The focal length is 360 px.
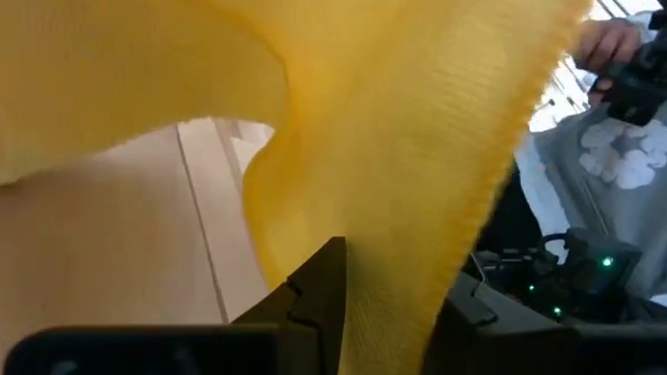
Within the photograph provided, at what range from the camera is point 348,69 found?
0.349ft

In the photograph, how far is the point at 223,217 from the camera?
21.0cm

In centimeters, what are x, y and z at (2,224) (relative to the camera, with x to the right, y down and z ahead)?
(-11.3, 1.3, 12.2)

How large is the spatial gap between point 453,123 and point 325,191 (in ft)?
0.158

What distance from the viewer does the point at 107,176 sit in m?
0.162

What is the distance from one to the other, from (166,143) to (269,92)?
0.304 ft

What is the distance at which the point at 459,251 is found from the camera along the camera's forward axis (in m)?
0.069

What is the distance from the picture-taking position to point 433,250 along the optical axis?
73 millimetres

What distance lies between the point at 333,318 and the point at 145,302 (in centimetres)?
10.9

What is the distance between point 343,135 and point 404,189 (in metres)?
0.031

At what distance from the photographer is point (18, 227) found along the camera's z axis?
12.5 centimetres

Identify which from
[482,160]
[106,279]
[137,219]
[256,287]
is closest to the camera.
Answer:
[482,160]

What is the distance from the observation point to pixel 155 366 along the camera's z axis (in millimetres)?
36

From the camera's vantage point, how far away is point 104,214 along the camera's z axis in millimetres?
152

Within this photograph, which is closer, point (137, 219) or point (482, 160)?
point (482, 160)

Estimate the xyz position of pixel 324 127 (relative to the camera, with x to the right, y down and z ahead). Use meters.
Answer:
(-0.003, -0.019, 0.115)

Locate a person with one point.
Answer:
(633, 177)

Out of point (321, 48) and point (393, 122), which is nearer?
point (393, 122)
